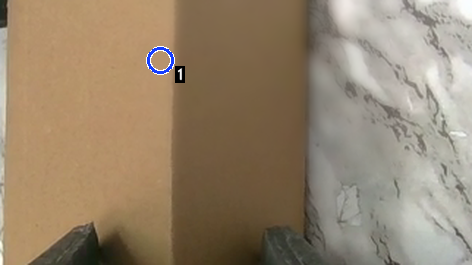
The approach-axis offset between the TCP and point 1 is 2.5 cm.
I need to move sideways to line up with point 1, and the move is 0.4 cm left.
